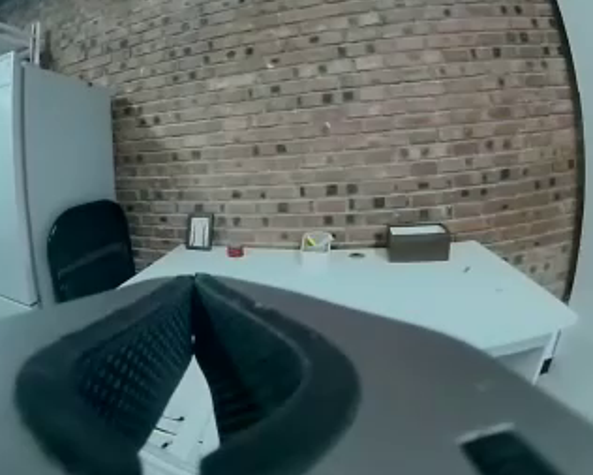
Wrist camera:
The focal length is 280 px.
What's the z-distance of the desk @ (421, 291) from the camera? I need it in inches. 33.0
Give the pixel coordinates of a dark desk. Not in this picture.
